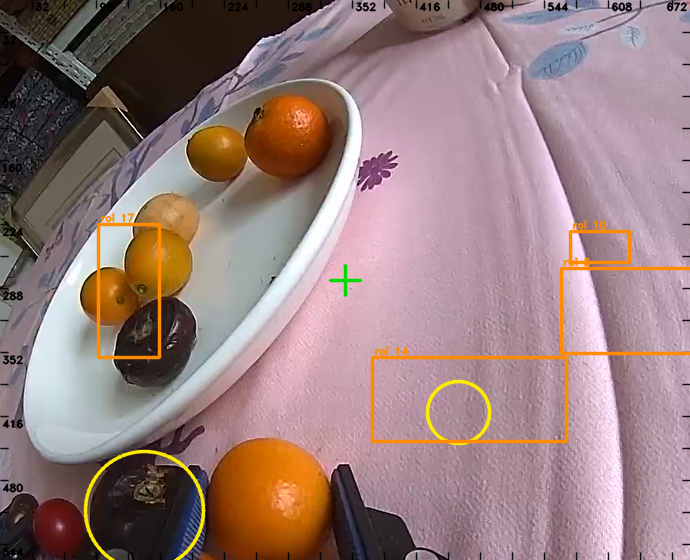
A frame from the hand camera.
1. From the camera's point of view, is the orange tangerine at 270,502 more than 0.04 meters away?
Yes
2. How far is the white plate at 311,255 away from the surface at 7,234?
~1.64 meters
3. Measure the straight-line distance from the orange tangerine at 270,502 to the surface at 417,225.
~0.11 meters
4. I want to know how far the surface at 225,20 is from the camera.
~0.92 meters
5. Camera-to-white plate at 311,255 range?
~0.14 meters
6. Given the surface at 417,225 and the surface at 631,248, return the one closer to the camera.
The surface at 631,248
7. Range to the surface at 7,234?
~1.24 meters
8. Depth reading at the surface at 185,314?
~0.17 meters
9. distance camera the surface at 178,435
~0.17 meters
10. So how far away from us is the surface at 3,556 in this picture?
~0.14 meters
